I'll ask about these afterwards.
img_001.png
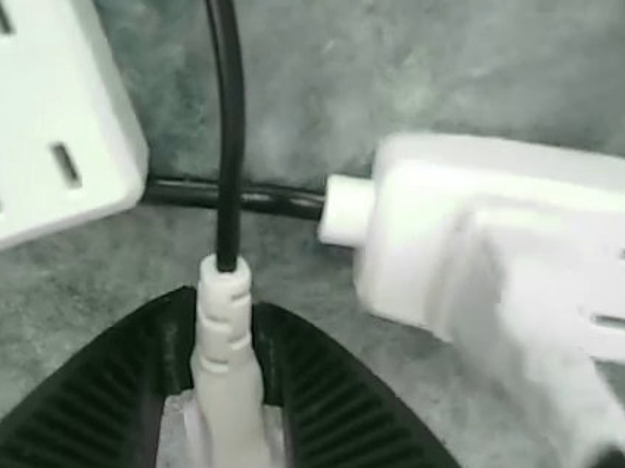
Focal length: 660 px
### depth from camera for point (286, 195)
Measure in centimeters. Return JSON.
{"result_cm": 11.3}

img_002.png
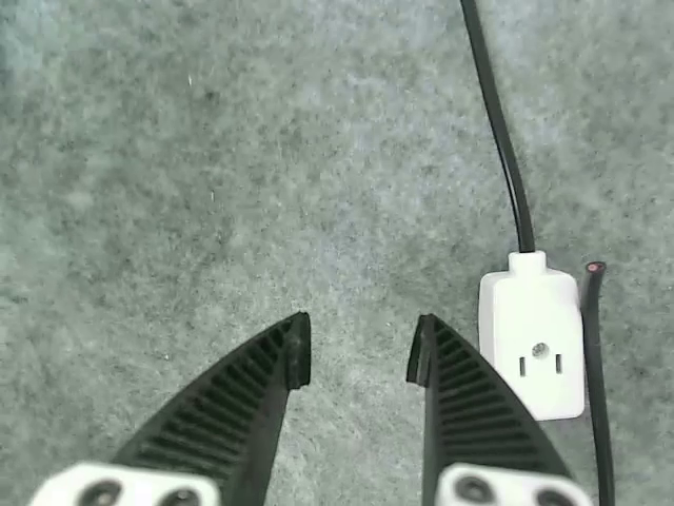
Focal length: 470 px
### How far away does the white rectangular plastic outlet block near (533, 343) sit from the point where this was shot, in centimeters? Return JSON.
{"result_cm": 15.8}

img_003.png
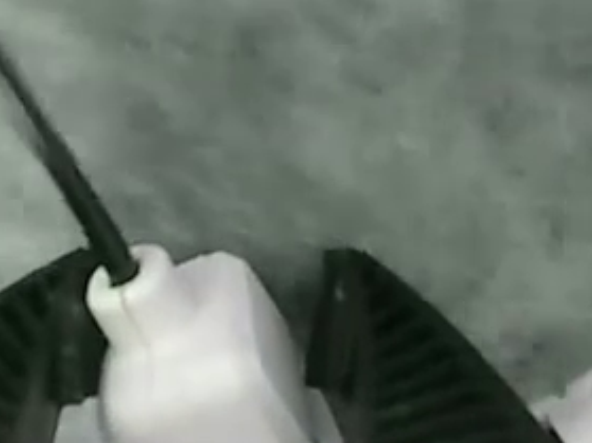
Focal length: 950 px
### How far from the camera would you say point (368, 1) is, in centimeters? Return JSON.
{"result_cm": 10.5}

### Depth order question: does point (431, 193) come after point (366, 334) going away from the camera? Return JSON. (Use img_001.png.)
{"result": false}

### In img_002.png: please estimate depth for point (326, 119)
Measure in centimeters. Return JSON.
{"result_cm": 16.6}

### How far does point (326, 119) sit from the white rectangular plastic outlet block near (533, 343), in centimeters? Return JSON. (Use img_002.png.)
{"result_cm": 10.3}

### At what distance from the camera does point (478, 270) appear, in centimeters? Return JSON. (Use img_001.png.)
{"result_cm": 9.6}

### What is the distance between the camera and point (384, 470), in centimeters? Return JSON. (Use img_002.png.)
{"result_cm": 18.3}

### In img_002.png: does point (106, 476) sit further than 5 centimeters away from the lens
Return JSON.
{"result": true}

